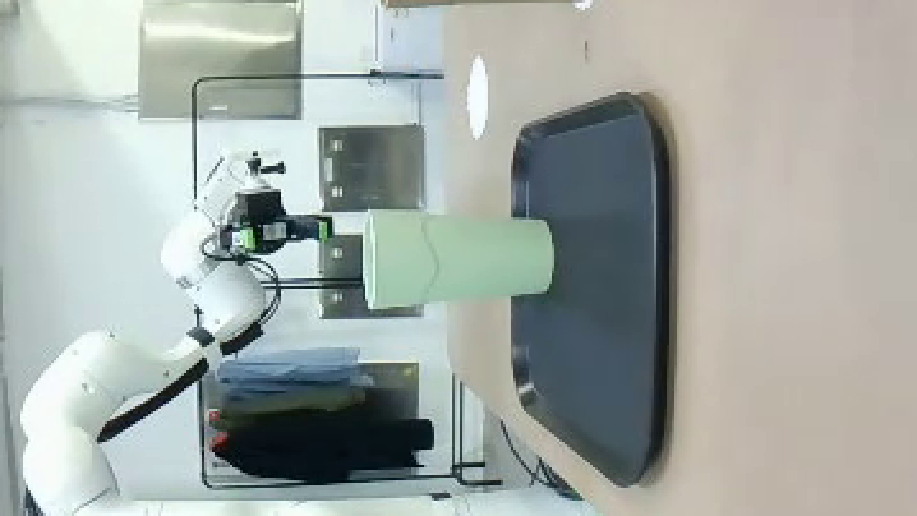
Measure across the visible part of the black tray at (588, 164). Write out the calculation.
Real size ≈ 26.3 cm
Edge pixels: (591, 106), (591, 463)
Size in the image = 463 - 106 = 357 px
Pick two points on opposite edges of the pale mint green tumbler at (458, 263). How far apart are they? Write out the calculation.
Real size ≈ 6.9 cm
Edge pixels: (458, 218), (458, 300)
Size in the image = 300 - 218 = 82 px
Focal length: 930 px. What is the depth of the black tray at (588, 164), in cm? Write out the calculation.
Distance from the camera = focal length * real size / size in the image = 930 * 26.3 / 357 = 68.5 cm
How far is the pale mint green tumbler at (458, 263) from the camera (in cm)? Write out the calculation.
Distance from the camera = focal length * real size / size in the image = 930 * 6.9 / 82 = 78.3 cm
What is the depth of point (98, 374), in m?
1.16
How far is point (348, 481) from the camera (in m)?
4.39
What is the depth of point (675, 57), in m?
0.53
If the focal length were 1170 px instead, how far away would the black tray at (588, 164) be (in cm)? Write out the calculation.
Distance from the camera = focal length * real size / size in the image = 1170 * 26.3 / 357 = 86.2 cm
